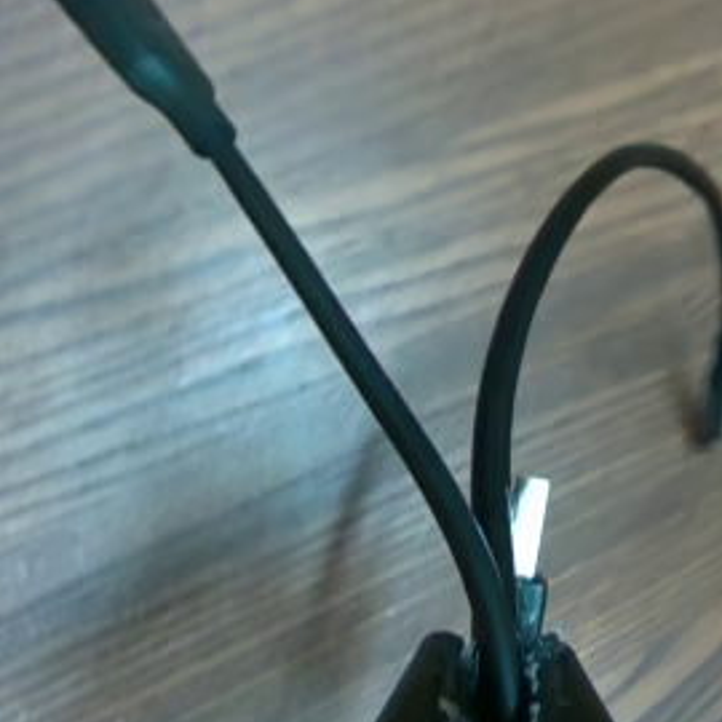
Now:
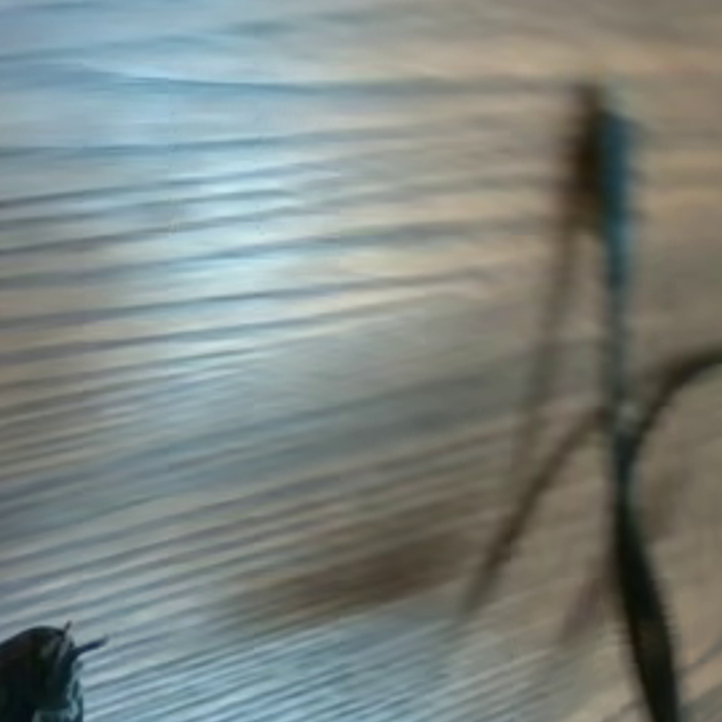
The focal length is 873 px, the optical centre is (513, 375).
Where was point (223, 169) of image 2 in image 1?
[67, 365]
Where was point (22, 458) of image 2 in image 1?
out of view
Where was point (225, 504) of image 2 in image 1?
[124, 624]
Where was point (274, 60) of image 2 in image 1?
[90, 275]
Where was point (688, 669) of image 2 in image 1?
[616, 694]
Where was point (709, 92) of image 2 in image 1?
[478, 189]
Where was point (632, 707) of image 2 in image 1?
out of view
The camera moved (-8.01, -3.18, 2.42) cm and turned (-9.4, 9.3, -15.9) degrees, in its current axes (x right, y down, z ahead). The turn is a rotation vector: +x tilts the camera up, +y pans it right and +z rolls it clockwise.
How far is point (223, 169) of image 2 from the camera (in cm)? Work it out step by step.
In image 1: (67, 365)
Lens distortion: small
With the camera's turn undone = (67, 365) rotated by (9.4, -9.3, 15.9) degrees = (-100, 52)
Shift in x = -100 − 223 = -323 px
Pixels from centre = -100 − 513 = -613 px
Depth = (focal length × move right − pixels from centre × move ahead) ÷ shift = (873 × (-8.01) − (-613) × 2.42) ÷ (-323) = (-6992.73 − (-1483.46)) ÷ (-323) = -5509.27 ÷ (-323) = 17.1 cm
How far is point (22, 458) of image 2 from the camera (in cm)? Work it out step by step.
In image 1: out of view, so can't triangulate
Depth by eye ≈ 15.8 cm
